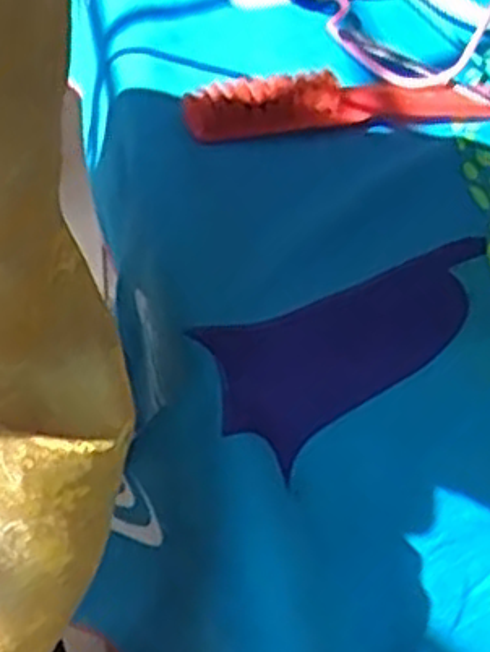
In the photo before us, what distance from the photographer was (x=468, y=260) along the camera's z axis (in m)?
0.46

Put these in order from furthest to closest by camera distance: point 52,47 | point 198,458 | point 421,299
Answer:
1. point 421,299
2. point 198,458
3. point 52,47

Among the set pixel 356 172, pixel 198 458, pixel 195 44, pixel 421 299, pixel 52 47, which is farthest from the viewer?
pixel 195 44

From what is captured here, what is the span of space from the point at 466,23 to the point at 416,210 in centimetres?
15.9

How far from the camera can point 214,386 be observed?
0.41m

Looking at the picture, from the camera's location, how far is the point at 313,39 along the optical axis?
598 mm

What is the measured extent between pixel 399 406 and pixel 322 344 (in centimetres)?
4.9

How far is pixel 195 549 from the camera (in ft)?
1.43

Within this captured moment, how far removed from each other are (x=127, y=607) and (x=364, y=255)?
0.22 metres

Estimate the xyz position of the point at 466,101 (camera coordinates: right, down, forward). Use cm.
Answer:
(11.9, -12.1, 54.7)

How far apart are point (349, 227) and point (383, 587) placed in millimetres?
184

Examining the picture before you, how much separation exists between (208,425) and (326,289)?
0.10m

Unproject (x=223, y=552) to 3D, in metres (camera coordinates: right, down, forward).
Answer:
(-0.009, 0.095, 0.424)

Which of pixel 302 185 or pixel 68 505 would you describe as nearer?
pixel 68 505

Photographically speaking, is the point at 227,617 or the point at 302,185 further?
the point at 302,185

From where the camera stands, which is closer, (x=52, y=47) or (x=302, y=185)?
(x=52, y=47)

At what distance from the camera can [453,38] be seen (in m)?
0.60

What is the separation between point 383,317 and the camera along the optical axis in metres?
0.46

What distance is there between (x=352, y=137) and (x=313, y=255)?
0.288ft

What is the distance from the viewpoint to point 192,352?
16.67 inches

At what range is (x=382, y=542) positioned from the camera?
50.1cm

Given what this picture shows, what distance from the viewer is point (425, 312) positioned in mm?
458

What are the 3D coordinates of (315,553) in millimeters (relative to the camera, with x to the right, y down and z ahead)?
(32, 102, 449)
